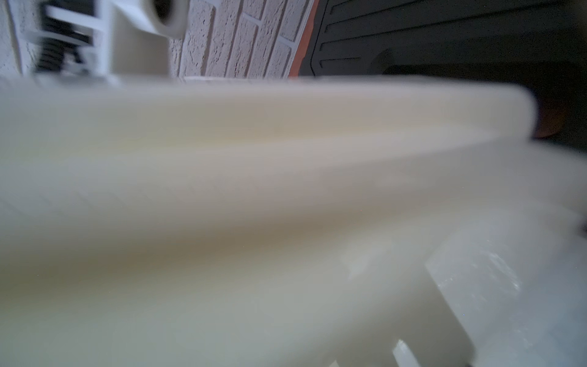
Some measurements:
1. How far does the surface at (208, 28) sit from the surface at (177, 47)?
about 8.1 centimeters
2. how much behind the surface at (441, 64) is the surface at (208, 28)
about 33.1 centimeters
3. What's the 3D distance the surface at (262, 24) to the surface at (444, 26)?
about 46.0 centimeters
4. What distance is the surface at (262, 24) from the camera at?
about 47.7 centimeters
